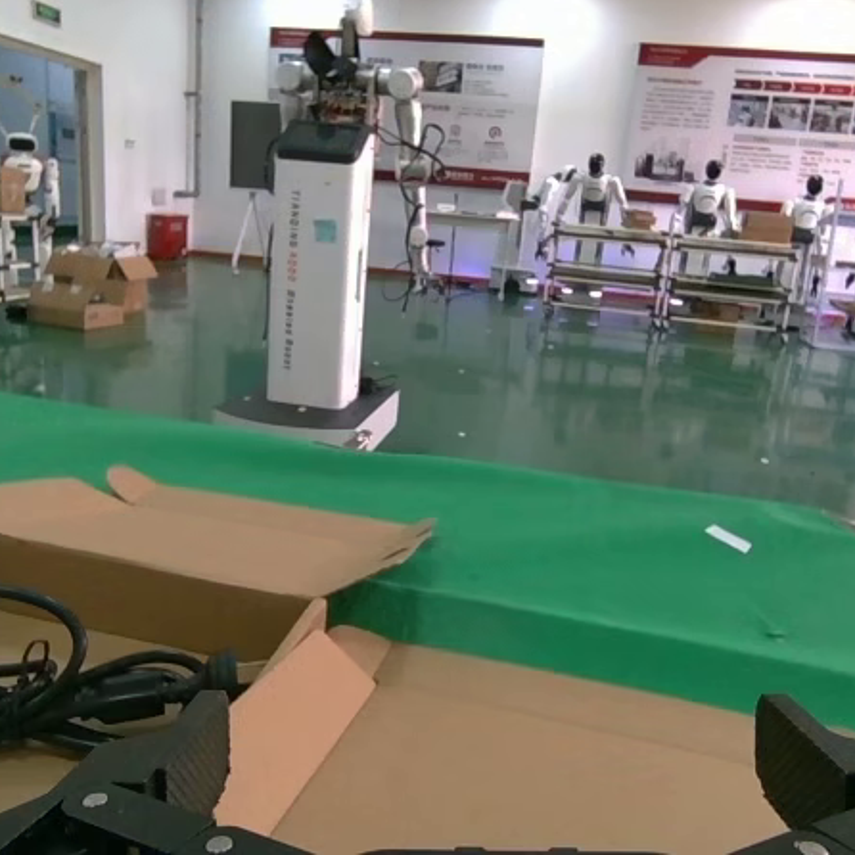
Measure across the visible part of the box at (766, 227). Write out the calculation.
Real size ≈ 36.1 cm
Edge pixels: (743, 225), (793, 230)
Size in pixels = √((793 − 743)² + (230 − 225)²) = 50 px
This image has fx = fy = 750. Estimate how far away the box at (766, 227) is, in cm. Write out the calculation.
Distance from the camera = focal length × real size ÷ size in pixels = 750 × 36.1 ÷ 50 = 541.5 cm
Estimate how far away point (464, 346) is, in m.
4.872
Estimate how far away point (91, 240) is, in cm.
615.9
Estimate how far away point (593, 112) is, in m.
6.172
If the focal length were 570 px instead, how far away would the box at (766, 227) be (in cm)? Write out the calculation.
Distance from the camera = focal length × real size ÷ size in pixels = 570 × 36.1 ÷ 50 = 411.5 cm
